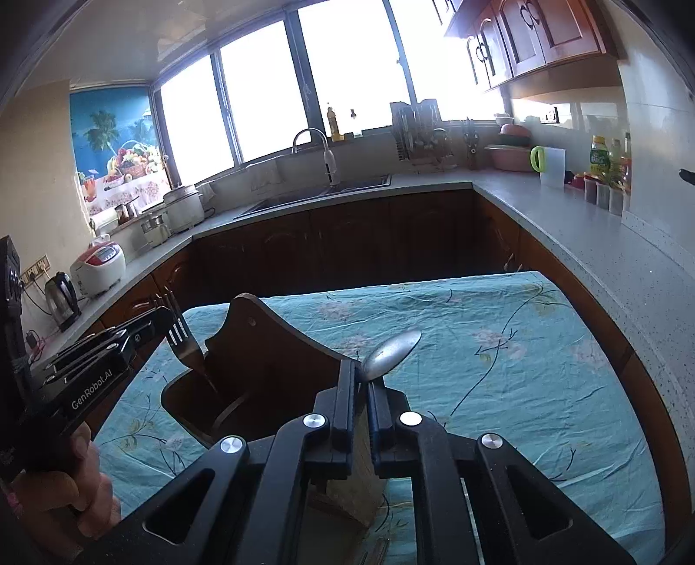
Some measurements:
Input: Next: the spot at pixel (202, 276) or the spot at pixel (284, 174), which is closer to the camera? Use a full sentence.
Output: Of the spot at pixel (284, 174) and the spot at pixel (202, 276), the one nearer the lens is the spot at pixel (202, 276).
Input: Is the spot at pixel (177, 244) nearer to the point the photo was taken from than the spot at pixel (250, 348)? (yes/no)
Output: no
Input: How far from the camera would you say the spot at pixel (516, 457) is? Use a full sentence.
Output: Along the camera's viewing axis, the spot at pixel (516, 457) is 5.6 centimeters out.
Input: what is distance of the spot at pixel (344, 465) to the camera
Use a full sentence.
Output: The spot at pixel (344, 465) has a depth from the camera of 6.8 centimeters.
